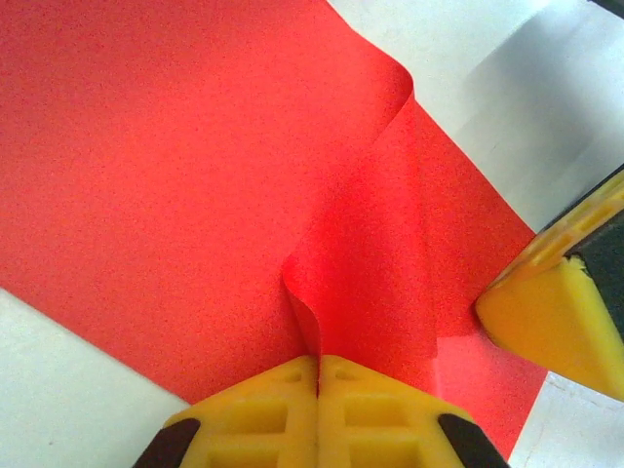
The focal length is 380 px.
Prompt: In this picture, how far from the camera is point <454, 242> (metres)?
Response: 0.117 m.

Prompt: What's the depth to point <97, 51> (metres)?
Response: 0.081 m.

Prompt: Camera-to-point <199, 179> range (metres)?
Response: 0.089 m.

Prompt: What's the depth to point <182, 345> (metres)?
Response: 0.086 m.

Prompt: I want to know how far point <237, 146> is from the camera. [metres]
Response: 0.092 m.

Prompt: Farther one, point <48, 64> or point <429, 322>?
Response: Point <429, 322>.

